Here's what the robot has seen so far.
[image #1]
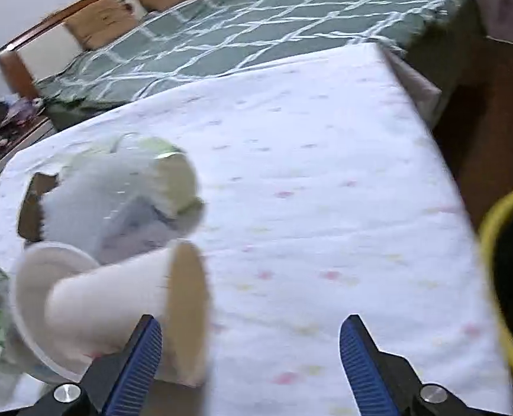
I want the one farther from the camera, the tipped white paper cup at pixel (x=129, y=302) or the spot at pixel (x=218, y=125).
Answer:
the spot at pixel (x=218, y=125)
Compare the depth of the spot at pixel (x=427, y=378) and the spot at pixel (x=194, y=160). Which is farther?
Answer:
the spot at pixel (x=194, y=160)
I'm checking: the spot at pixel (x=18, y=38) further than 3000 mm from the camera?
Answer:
no
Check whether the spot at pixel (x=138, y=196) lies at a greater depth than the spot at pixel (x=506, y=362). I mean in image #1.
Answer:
yes
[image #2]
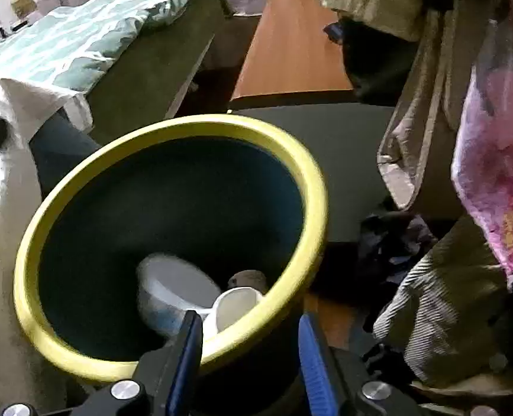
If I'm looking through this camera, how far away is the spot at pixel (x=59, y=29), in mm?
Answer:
approximately 1515 mm
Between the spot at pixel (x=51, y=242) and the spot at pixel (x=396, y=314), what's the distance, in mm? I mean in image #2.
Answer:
approximately 380 mm
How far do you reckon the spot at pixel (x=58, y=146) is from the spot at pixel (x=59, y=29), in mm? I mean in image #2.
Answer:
approximately 1491 mm
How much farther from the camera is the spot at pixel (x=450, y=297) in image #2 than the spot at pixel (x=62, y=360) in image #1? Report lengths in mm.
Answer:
140 mm
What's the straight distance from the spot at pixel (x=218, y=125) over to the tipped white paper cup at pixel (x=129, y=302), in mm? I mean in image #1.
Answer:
approximately 275 mm
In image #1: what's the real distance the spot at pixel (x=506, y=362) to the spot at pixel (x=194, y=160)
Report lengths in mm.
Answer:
approximately 319 mm
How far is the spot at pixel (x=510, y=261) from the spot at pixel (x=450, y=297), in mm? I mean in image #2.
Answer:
approximately 167 mm
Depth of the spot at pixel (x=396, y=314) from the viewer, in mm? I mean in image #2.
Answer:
approximately 404 mm
